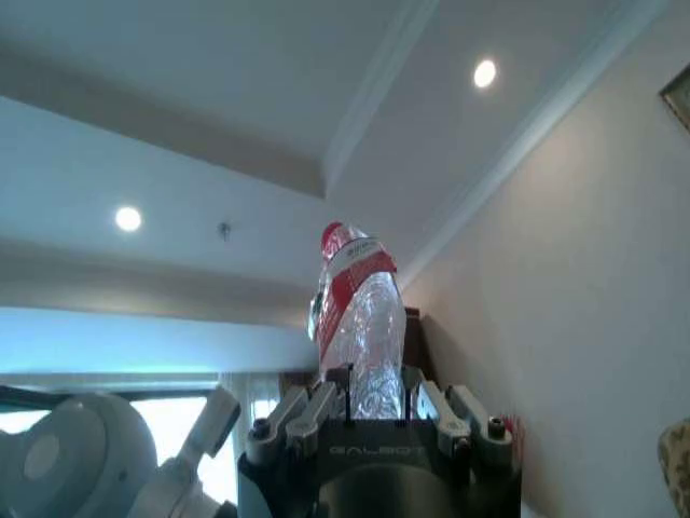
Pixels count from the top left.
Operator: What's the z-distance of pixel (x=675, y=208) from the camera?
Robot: I'd say 150.6 centimeters.
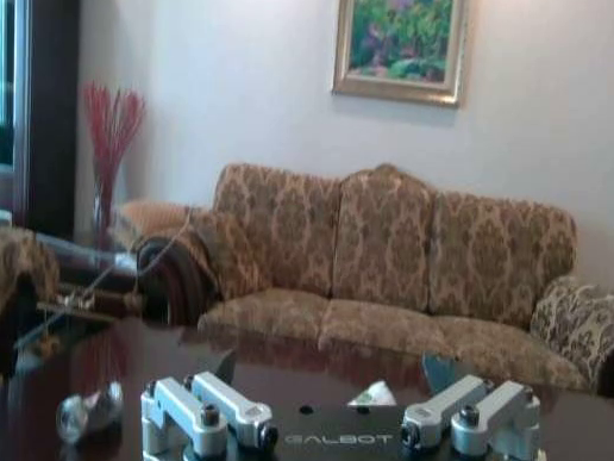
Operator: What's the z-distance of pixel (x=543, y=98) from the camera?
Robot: I'd say 231.1 centimeters.
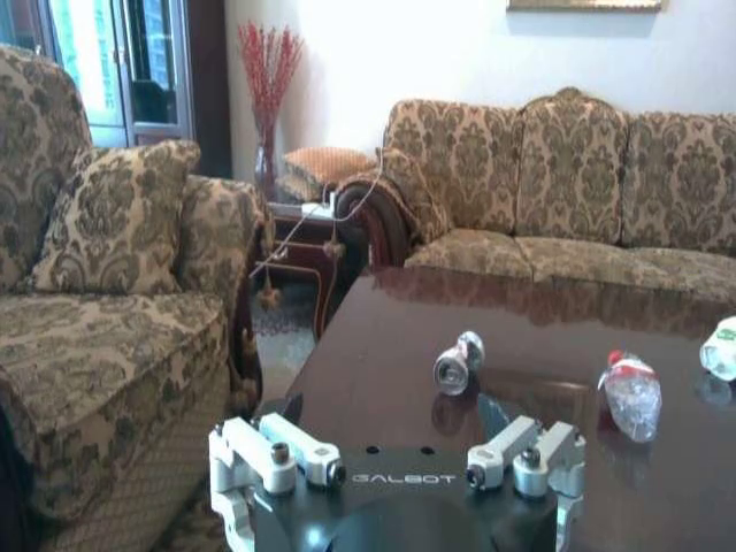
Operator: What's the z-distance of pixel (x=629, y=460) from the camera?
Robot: I'd say 47.1 centimeters.
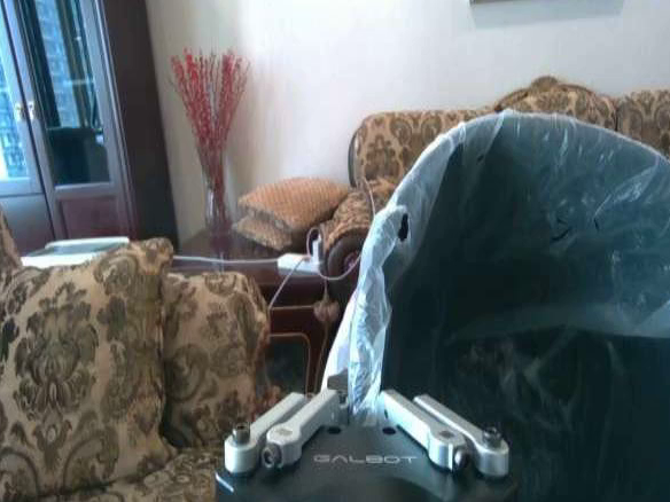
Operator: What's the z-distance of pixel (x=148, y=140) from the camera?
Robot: I'd say 204.1 centimeters.
